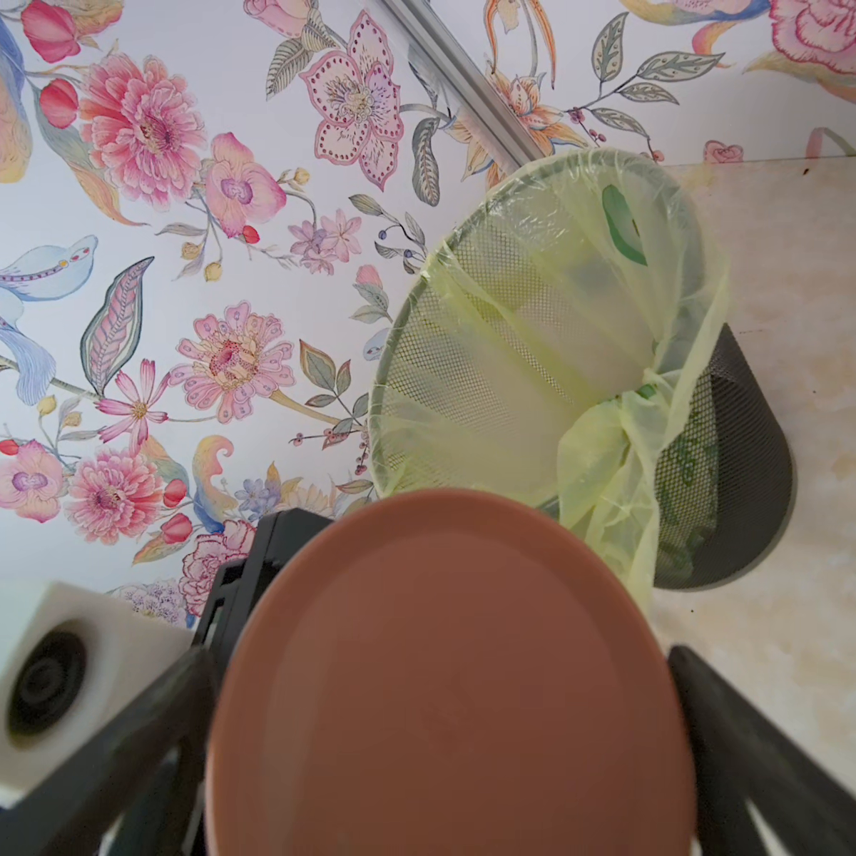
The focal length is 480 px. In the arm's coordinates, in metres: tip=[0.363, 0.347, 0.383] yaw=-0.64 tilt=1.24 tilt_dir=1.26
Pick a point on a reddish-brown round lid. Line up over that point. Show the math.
Reddish-brown round lid: at (449, 708)
Where the gripper would land: (439, 683)
Error right in the image ≈ 0.013 m
Error up in the image ≈ -0.006 m
Image right, in the arm's axes = (cos(yaw), sin(yaw)) = (cos(-0.64), sin(-0.64)) = (0.802, -0.597)
Image up, in the arm's axes = (-sin(yaw), cos(yaw)) = (0.597, 0.802)
Move = error right × image right + error up × image up = 0.013 × (0.802, -0.597) + (-0.006) × (0.597, 0.802) = (0.007, -0.013) m
Goal = tip + move = (0.363, 0.347) + (0.007, -0.013) = (0.370, 0.334) m
Distance to move = √(0.007² + (-0.013)²) = 0.015 m
Lined up already (within 0.02 m)? 0.015 < 0.02, so yes
